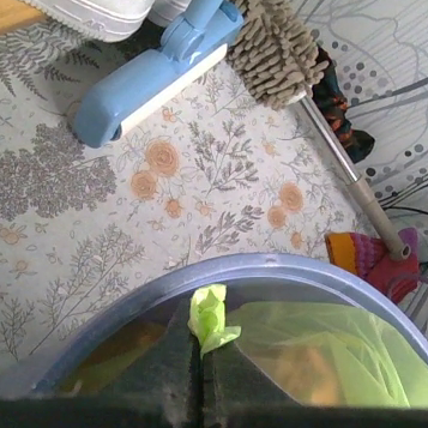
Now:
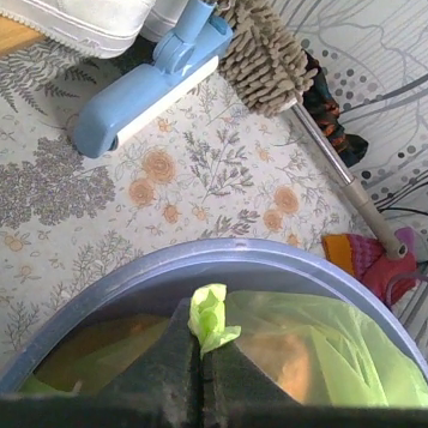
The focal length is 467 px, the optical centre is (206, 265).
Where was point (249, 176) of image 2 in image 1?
[255, 171]
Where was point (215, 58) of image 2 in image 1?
[223, 45]
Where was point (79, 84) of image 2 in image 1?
[81, 68]
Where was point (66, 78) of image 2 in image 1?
[67, 61]
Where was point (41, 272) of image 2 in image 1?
[37, 267]
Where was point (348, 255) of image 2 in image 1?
[351, 255]
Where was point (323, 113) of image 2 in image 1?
[330, 107]
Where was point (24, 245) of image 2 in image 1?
[20, 238]
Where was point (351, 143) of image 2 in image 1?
[358, 139]
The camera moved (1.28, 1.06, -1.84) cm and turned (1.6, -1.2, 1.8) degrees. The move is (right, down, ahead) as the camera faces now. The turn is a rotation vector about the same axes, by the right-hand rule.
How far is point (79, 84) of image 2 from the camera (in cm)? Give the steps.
Same point in image 1: (81, 68)
Lens distortion: small
Corrected for the turn = (81, 68) rotated by (-1.6, 1.2, -1.8) degrees = (87, 88)
Disparity in x = 87 - 79 = 8 px, too small to triangulate
Estimated depth ≈ 48.9 cm
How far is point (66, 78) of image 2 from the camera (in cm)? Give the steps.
Same point in image 1: (67, 61)
Lens distortion: small
Corrected for the turn = (67, 61) rotated by (-1.6, 1.2, -1.8) degrees = (73, 82)
Disparity in x = 73 - 66 = 7 px, too small to triangulate
Estimated depth ≈ 48.1 cm
